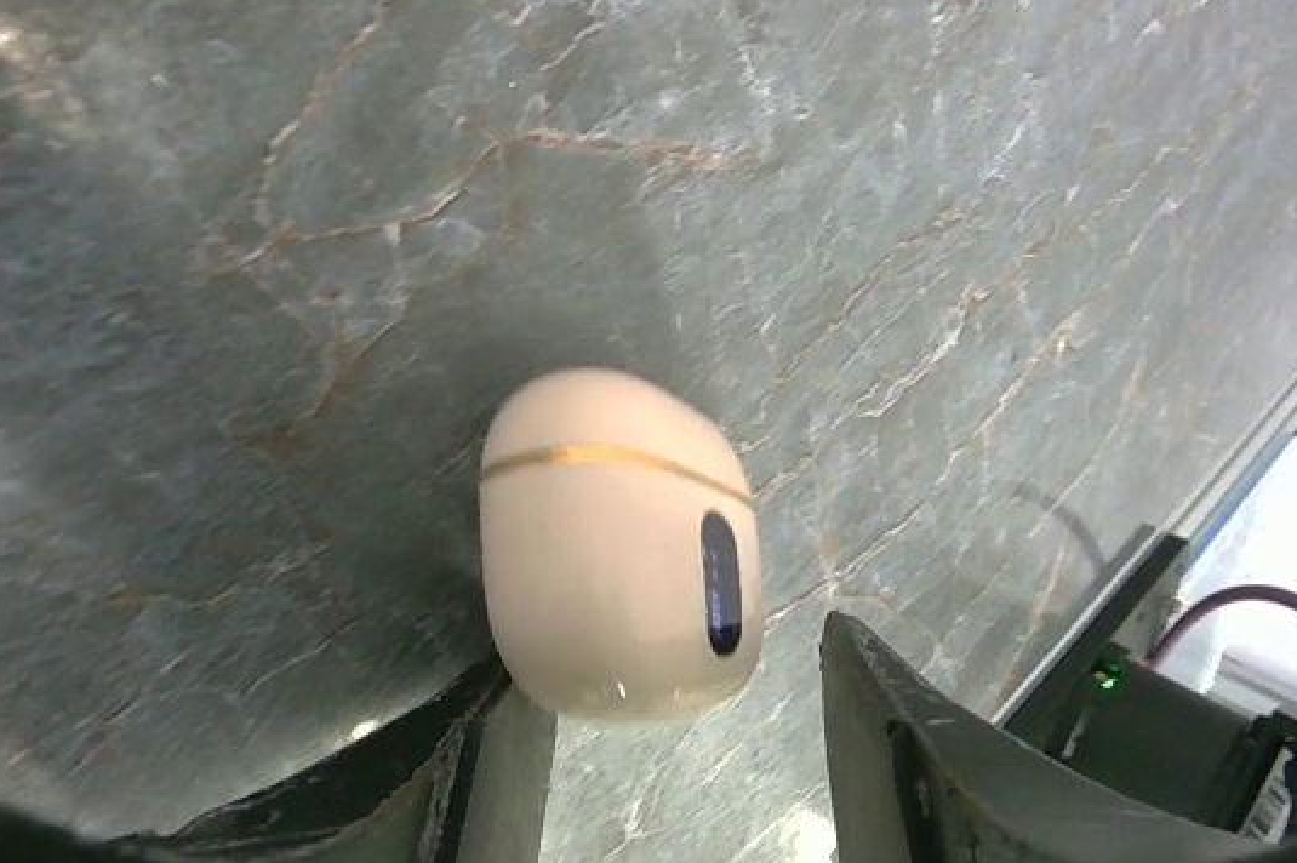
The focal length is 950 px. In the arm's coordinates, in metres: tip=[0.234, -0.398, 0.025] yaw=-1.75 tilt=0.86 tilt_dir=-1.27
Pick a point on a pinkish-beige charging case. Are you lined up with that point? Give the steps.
Pinkish-beige charging case: pixel (616, 505)
Where the gripper would land if lowered vertically: (610, 595)
Offset right in the picture ≈ -0.022 m
Offset up in the picture ≈ 0.038 m
Picture right, in the arm's axes = (cos(yaw), sin(yaw)) = (cos(-1.75), sin(-1.75)) = (-0.178, -0.984)
Picture up, in the arm's axes = (-sin(yaw), cos(yaw)) = (0.984, -0.178)
Move = offset right × picture right + offset up × picture up = -0.022 × (-0.178, -0.984) + 0.038 × (0.984, -0.178) = (0.041, 0.015) m
New position = tip + move = (0.234, -0.398) + (0.041, 0.015) = (0.275, -0.383) m
Distance to move = √(0.041² + 0.015²) = 0.044 m
Lined up (within 0.02 m)? 0.044 ≥ 0.02, so no
